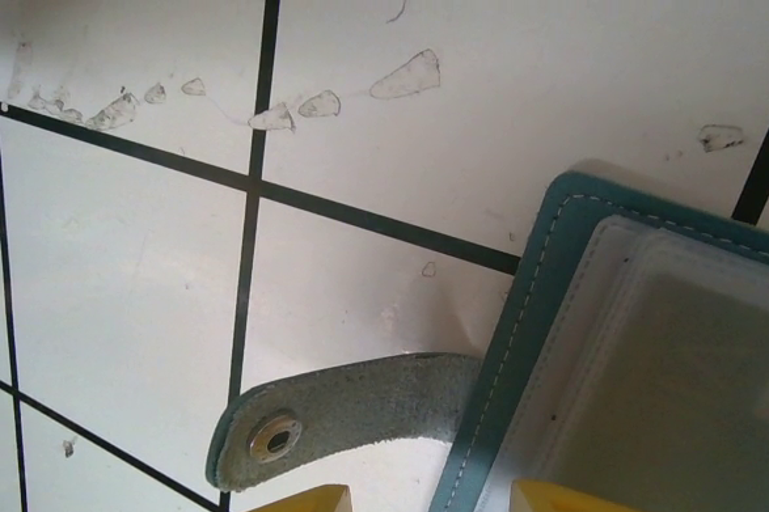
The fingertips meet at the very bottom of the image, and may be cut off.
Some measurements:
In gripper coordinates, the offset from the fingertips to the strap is 1.7 cm left, 1.2 cm up and 1.2 cm forward.
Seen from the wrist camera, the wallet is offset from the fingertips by 1.7 cm right.
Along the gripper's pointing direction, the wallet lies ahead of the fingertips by 2.0 cm.
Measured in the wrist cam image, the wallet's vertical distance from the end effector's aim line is 2.3 cm up.
